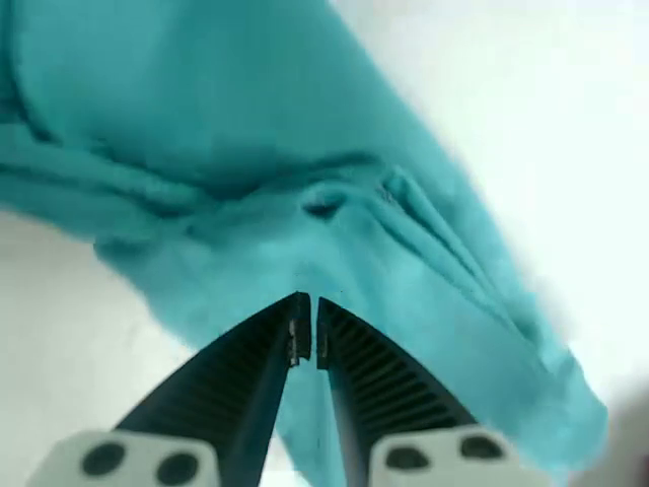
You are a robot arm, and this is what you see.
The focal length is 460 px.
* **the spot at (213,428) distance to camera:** 82 millimeters
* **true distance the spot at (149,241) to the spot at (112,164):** 26 millimeters
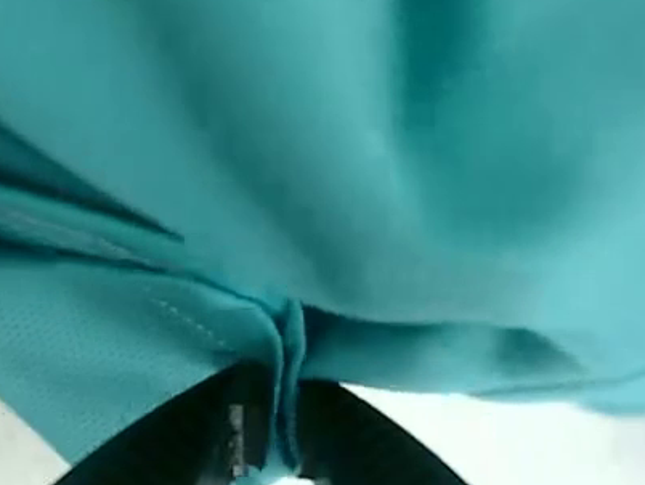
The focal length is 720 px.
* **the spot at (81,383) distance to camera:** 132 millimeters
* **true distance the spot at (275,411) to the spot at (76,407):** 38 millimeters
